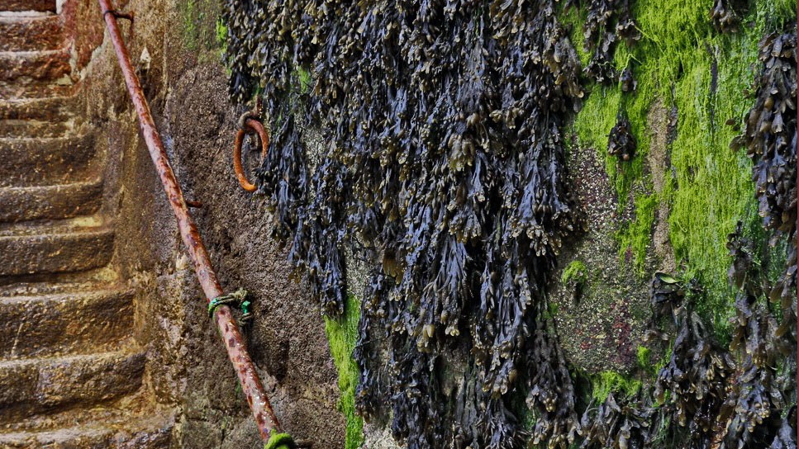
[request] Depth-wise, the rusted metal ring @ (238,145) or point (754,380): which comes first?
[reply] Point (754,380)
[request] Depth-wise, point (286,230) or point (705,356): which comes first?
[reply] Point (705,356)
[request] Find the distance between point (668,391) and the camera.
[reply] 1.95 m
